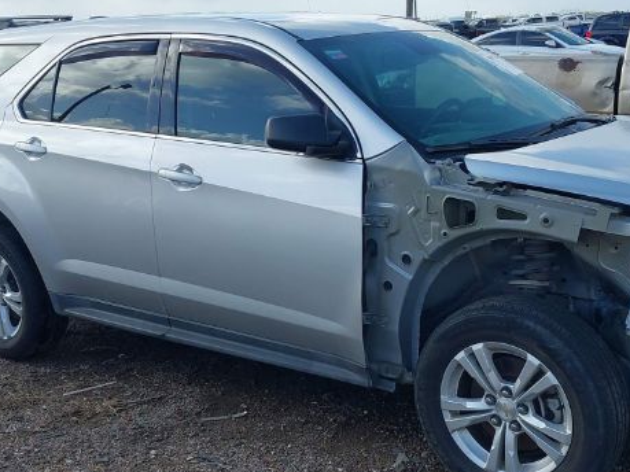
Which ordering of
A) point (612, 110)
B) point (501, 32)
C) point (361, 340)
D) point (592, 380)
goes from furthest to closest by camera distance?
point (501, 32), point (612, 110), point (361, 340), point (592, 380)

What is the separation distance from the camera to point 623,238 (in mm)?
3699

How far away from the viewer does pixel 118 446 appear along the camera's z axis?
4.77 m

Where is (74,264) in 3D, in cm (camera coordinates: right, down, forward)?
(-124, 15, 538)

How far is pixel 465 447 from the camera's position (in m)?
4.04

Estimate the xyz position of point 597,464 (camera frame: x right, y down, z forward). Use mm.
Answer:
(1018, 823, 3702)

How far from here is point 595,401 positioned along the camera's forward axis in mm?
3649

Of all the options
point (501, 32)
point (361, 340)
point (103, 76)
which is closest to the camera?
point (361, 340)

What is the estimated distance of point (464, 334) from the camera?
12.9 ft

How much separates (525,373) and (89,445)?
6.93 feet

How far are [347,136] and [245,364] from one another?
6.06 feet

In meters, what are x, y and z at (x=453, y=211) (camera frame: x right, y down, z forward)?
(0.54, -0.09, 4.01)

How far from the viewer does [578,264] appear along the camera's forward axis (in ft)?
12.9

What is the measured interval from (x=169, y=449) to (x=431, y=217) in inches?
65.1

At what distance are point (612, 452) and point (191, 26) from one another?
279 centimetres

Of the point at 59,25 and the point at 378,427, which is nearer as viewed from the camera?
the point at 378,427

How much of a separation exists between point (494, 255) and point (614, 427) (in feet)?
2.74

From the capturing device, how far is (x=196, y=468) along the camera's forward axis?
449cm

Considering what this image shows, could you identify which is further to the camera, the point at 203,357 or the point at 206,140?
the point at 203,357

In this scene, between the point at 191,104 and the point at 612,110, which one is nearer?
the point at 191,104

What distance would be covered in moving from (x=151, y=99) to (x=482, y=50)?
1796mm

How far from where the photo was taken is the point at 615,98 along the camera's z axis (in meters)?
9.24

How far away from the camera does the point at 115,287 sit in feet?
17.2
